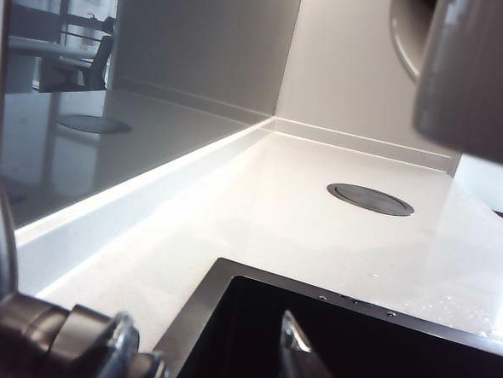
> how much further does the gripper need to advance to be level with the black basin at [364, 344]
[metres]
0.178 m ahead.
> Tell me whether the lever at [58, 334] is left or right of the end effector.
Easy: left.
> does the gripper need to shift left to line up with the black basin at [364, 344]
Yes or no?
No
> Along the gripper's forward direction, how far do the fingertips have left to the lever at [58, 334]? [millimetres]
33 mm.
